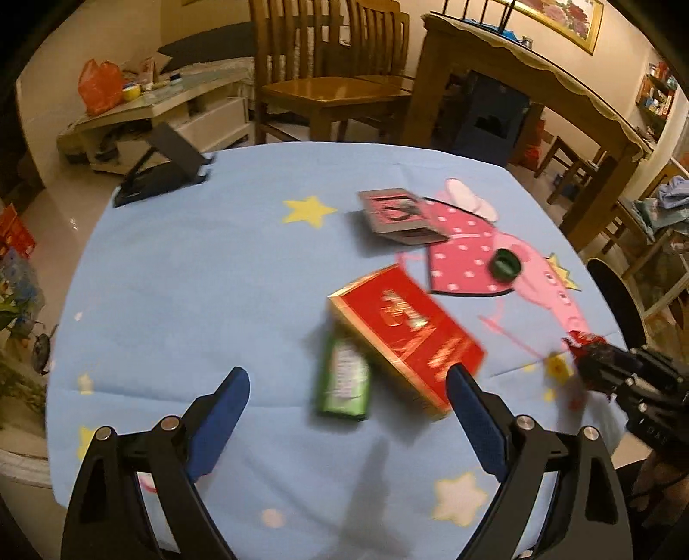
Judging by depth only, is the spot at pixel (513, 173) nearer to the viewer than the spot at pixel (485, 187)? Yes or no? No.
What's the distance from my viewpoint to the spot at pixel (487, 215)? 273 mm.
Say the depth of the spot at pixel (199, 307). 175 mm.
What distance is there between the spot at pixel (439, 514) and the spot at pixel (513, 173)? 2061 mm.
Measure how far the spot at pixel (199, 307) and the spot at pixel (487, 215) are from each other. 313 mm.
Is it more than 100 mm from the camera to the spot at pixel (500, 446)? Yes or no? No.
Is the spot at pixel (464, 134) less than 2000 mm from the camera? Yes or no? Yes.
